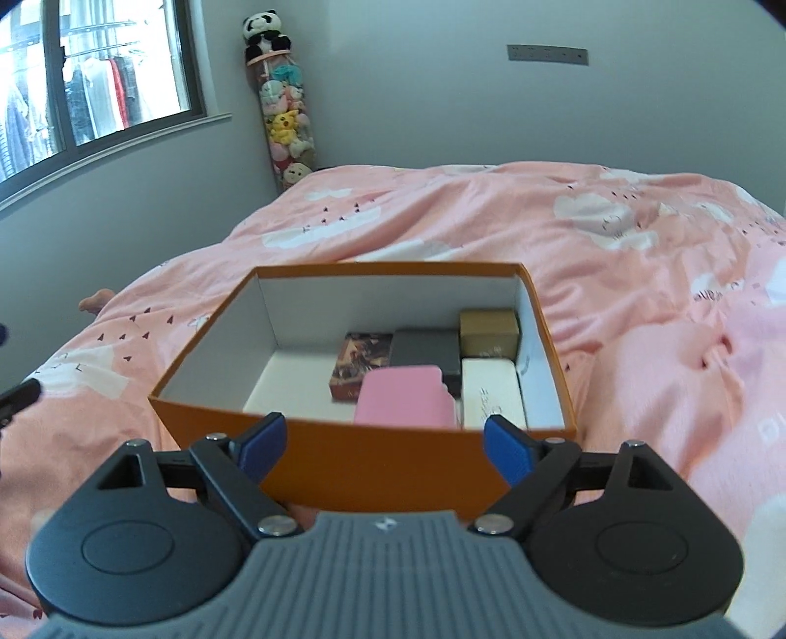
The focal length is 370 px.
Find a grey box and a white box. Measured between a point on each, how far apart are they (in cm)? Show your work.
Grey box: pixel (424, 346), depth ≈ 38.2 cm
White box: pixel (491, 393), depth ≈ 32.5 cm
Difference across the image ≈ 7.0 cm
Depth difference = 38.2 - 32.5 = 5.7 cm
Distance = √(difference across the image² + depth difference²) = √(7.0² + 5.7²) = 9.0 cm
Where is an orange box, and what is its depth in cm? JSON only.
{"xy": [393, 467], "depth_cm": 21.9}
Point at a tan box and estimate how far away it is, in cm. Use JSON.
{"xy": [489, 327], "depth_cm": 35.5}
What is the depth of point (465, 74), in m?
1.55
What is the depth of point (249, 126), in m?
1.77
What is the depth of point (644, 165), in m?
1.47
